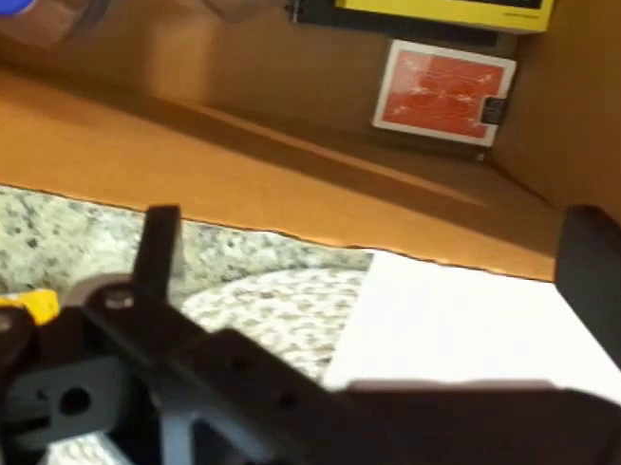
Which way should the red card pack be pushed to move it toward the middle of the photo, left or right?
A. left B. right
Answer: A. left
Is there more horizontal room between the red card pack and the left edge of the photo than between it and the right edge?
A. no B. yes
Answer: B. yes
